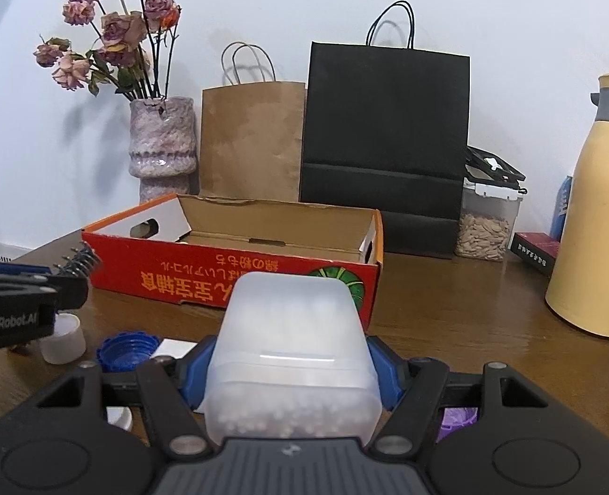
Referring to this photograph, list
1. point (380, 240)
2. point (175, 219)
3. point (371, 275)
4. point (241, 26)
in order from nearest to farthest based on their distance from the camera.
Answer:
1. point (371, 275)
2. point (380, 240)
3. point (175, 219)
4. point (241, 26)

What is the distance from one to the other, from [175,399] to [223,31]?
70.4cm

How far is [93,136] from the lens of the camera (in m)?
0.710

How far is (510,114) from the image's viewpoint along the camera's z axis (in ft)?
1.765

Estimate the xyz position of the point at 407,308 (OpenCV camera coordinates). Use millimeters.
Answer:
(111, 66, 365)

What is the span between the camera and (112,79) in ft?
1.712

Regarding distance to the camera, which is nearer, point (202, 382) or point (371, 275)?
point (202, 382)

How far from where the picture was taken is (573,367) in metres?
0.252

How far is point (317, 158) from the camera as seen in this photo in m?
0.527

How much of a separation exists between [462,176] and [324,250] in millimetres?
242

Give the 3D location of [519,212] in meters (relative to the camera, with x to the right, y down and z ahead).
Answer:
(0.423, -0.071, 0.591)

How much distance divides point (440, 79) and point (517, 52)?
23.5 cm

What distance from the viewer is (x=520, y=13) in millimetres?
461

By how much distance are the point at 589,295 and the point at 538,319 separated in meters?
0.072

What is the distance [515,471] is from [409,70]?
1.748 ft

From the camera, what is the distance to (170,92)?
644 mm

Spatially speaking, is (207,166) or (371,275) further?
(207,166)

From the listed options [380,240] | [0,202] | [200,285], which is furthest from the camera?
[0,202]

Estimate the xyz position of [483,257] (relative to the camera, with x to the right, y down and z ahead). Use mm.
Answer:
(297, 15, 528)

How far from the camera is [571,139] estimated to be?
20.45 inches

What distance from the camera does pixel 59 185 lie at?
30.41 inches

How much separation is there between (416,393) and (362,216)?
17.17 inches

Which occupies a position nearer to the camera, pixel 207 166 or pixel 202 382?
pixel 202 382
